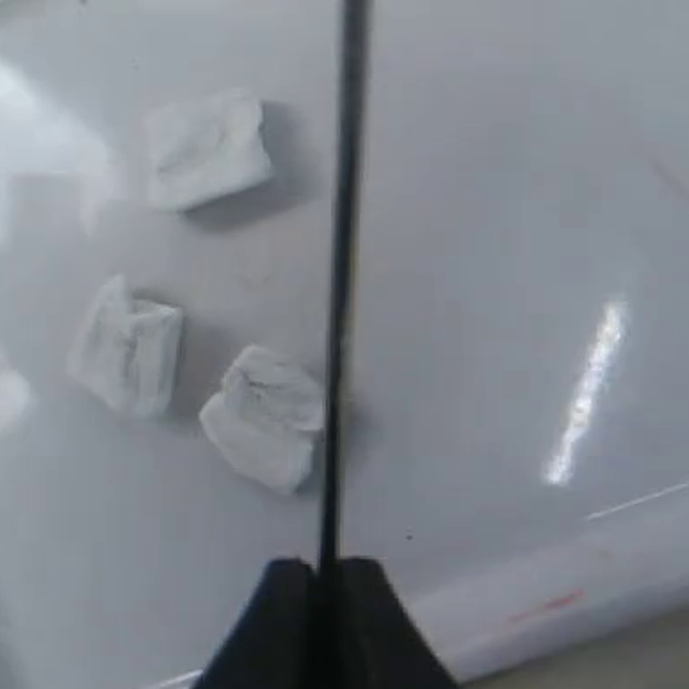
Q: Do you think the small white soft chunk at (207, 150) is narrow enough for the gripper fingers if they open to 1.1 centimetres? Return JSON.
A: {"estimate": false}
Q: What is the camera-frame offset (left/right, up/down, forward/back) of the white glossy plastic tray at (625, 378) relative to the small white soft chunk at (207, 150)? Answer in cm. Round it. Use signs: + is right and up and forward. Return JSON.
A: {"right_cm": 9, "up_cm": -5, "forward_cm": -1}
